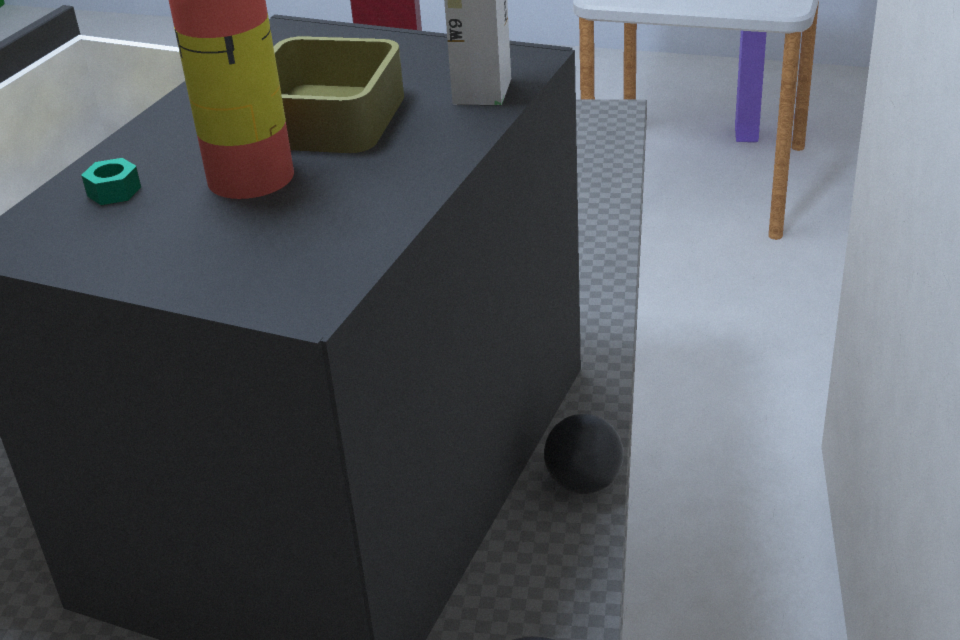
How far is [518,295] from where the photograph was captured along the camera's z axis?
1.00 m

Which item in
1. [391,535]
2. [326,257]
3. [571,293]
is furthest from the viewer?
[571,293]

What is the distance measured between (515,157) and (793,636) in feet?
3.31

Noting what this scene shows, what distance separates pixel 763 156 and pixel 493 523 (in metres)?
1.91

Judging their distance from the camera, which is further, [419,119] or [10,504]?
[10,504]

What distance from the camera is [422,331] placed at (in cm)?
83.6

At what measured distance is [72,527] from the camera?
36.38 inches

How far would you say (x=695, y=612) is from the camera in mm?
1734

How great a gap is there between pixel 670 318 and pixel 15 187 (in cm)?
138.4

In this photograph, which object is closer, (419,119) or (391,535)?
(391,535)

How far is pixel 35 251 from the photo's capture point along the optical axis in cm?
81.3

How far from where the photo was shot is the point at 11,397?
33.91 inches

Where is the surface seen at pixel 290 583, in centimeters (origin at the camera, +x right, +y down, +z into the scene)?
(-12.8, 17.8, 85.3)

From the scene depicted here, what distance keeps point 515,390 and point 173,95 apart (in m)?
0.36

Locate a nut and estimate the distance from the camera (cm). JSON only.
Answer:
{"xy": [111, 181], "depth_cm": 84.9}

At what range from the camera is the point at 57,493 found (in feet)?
2.97

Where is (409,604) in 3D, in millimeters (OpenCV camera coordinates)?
(-51, 204, 905)

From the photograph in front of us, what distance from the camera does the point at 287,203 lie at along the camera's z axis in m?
0.84
